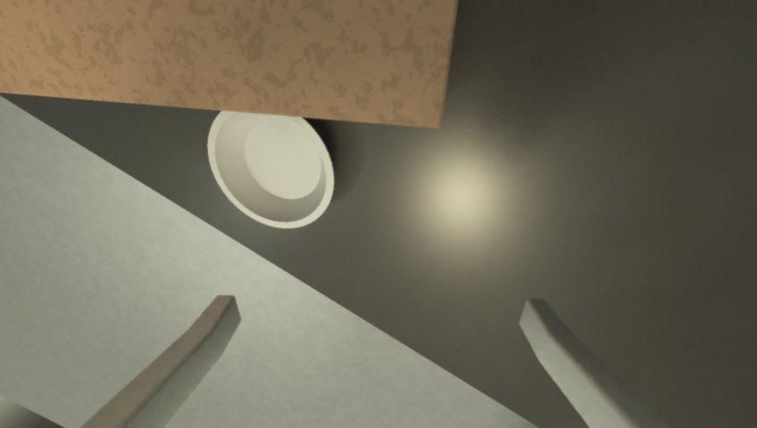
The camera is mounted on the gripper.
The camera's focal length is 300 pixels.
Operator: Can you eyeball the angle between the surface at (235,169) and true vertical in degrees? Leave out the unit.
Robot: 34
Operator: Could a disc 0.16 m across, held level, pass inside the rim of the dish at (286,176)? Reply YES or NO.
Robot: NO
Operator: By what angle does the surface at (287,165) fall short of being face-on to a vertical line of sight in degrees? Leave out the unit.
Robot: 0
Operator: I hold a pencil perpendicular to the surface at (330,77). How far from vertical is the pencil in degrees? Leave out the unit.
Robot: 0
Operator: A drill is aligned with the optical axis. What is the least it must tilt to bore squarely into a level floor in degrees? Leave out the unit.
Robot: 31
